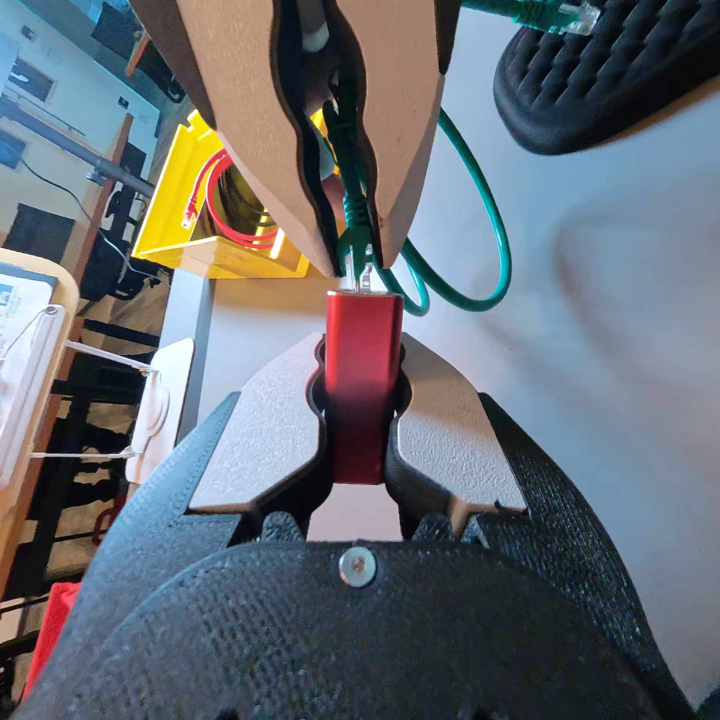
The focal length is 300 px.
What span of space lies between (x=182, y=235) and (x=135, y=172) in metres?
1.80

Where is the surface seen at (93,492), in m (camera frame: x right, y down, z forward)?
(-1.574, 0.785, 1.784)

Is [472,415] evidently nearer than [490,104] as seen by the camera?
Yes

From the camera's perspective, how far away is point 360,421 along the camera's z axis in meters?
0.10

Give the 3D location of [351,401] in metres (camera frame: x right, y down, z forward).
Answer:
(-0.003, 0.013, 0.095)

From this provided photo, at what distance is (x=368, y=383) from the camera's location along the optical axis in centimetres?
9.4

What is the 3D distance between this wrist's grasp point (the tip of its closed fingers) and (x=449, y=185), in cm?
18.5

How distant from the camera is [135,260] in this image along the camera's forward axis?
2008 mm

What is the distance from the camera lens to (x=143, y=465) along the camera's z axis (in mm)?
472

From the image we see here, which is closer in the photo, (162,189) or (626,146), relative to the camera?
(626,146)

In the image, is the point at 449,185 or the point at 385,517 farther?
the point at 449,185

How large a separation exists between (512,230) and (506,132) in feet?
0.28

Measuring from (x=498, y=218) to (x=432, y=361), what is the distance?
0.447 feet

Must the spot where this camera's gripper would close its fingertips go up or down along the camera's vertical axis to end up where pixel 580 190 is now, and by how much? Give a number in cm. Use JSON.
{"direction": "up", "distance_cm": 9.5}

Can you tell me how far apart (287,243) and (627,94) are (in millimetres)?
256

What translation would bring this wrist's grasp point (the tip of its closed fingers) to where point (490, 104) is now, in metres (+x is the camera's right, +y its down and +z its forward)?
(0.105, -0.197, 0.098)

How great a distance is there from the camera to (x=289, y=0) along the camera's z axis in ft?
0.27

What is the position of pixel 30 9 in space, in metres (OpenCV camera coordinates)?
(-4.145, -4.410, 3.801)

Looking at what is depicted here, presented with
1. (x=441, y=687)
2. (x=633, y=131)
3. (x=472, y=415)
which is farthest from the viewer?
(x=633, y=131)

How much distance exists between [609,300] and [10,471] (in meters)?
0.56

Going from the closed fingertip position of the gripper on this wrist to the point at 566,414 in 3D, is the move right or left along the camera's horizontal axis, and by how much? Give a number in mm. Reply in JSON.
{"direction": "right", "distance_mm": 112}

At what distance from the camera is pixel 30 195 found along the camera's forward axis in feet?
11.78

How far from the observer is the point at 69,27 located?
3.98 metres

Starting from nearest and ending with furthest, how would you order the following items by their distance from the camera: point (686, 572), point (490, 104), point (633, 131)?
point (686, 572) < point (633, 131) < point (490, 104)

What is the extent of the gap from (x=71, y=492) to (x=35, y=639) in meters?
0.63

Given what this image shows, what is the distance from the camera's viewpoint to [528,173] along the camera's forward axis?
0.21m

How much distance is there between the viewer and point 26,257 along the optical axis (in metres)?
0.38
